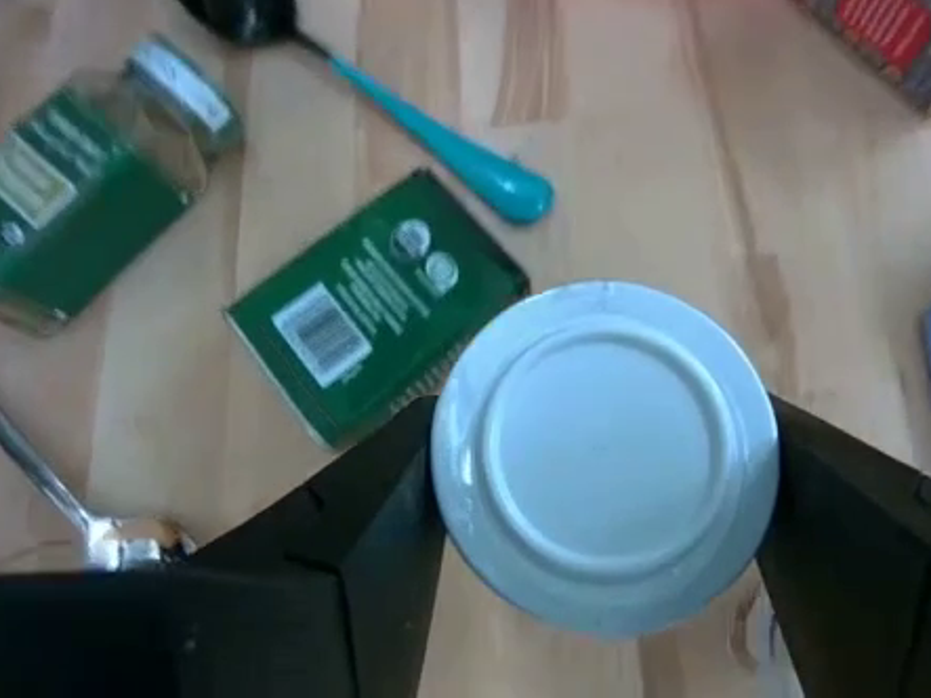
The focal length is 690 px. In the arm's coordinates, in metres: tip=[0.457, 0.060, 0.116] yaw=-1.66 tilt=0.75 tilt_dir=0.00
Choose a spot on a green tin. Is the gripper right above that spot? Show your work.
Green tin: pixel (375, 301)
Spot straight below the gripper: (606, 432)
Offset right in the image ≈ -0.069 m
Offset up in the image ≈ 0.061 m
Image right, in the arm's axes = (cos(yaw), sin(yaw)) = (cos(-1.66), sin(-1.66)) = (-0.089, -0.996)
Image up, in the arm's axes = (-sin(yaw), cos(yaw)) = (0.996, -0.089)
Move = offset right × image right + offset up × image up = -0.069 × (-0.089, -0.996) + 0.061 × (0.996, -0.089) = (0.067, 0.063) m
Goal = tip + move = (0.457, 0.060) + (0.067, 0.063) = (0.524, 0.123) m
Length of the move = √(0.067² + 0.063²) = 0.092 m
Lined up (within 0.02 m)? 0.092 ≥ 0.02, so no
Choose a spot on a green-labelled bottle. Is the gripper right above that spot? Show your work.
Green-labelled bottle: pixel (59, 181)
Spot straight below the gripper: (606, 432)
Offset right in the image ≈ -0.170 m
Offset up in the image ≈ 0.098 m
Image right, in the arm's axes = (cos(yaw), sin(yaw)) = (cos(-1.66), sin(-1.66)) = (-0.089, -0.996)
Image up, in the arm's axes = (-sin(yaw), cos(yaw)) = (0.996, -0.089)
Move = offset right × image right + offset up × image up = -0.170 × (-0.089, -0.996) + 0.098 × (0.996, -0.089) = (0.113, 0.161) m
Goal = tip + move = (0.457, 0.060) + (0.113, 0.161) = (0.570, 0.221) m
Length of the move = √(0.113² + 0.161²) = 0.197 m
Lined up (within 0.02 m)? 0.197 ≥ 0.02, so no
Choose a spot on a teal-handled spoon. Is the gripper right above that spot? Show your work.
Teal-handled spoon: pixel (364, 87)
Spot straight below the gripper: (606, 432)
Offset right in the image ≈ -0.089 m
Offset up in the image ≈ 0.162 m
Image right, in the arm's axes = (cos(yaw), sin(yaw)) = (cos(-1.66), sin(-1.66)) = (-0.089, -0.996)
Image up, in the arm's axes = (-sin(yaw), cos(yaw)) = (0.996, -0.089)
Move = offset right × image right + offset up × image up = -0.089 × (-0.089, -0.996) + 0.162 × (0.996, -0.089) = (0.169, 0.074) m
Goal = tip + move = (0.457, 0.060) + (0.169, 0.074) = (0.626, 0.134) m
Length of the move = √(0.169² + 0.074²) = 0.184 m
Lined up (within 0.02 m)? 0.184 ≥ 0.02, so no
